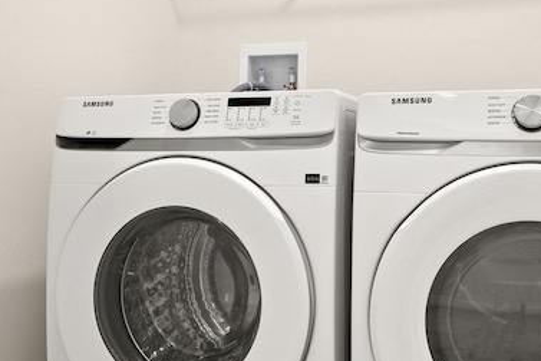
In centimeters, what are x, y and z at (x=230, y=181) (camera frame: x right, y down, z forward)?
(-7, 0, 114)

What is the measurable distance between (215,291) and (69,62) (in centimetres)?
77

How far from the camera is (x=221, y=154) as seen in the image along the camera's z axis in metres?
1.18

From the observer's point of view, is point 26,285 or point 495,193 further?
point 26,285

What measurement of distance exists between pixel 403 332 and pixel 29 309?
0.93m

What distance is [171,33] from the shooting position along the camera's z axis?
2.14 m

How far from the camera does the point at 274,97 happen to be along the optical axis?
1173 mm

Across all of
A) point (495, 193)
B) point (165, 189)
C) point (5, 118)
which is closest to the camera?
point (495, 193)

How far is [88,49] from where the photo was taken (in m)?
1.70

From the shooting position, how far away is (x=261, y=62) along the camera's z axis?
1549mm

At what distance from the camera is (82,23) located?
1676 mm

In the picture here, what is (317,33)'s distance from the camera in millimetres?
1986

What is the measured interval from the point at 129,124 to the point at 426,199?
0.62m

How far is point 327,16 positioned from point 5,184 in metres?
1.13

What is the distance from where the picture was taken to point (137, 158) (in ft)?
4.06

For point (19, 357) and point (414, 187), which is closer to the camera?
point (414, 187)

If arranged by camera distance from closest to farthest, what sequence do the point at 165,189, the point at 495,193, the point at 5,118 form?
the point at 495,193, the point at 165,189, the point at 5,118

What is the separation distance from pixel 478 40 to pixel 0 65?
1.34 metres

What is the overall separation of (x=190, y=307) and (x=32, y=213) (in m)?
0.49

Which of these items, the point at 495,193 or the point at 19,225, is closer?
the point at 495,193

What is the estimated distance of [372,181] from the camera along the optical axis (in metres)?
1.10

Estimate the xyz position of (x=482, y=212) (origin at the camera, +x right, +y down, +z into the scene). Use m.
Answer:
(0.37, 0.05, 1.00)

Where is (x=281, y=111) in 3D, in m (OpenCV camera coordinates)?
(0.02, -0.13, 1.16)
